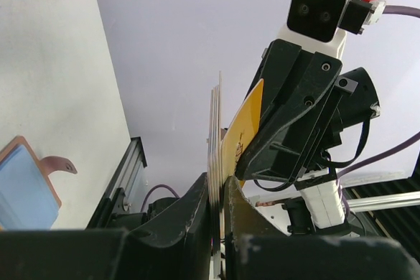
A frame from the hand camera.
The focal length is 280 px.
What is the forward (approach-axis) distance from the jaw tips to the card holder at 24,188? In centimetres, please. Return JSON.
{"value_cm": 6.2}
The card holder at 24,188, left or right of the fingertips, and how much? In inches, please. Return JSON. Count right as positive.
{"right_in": -7.9}
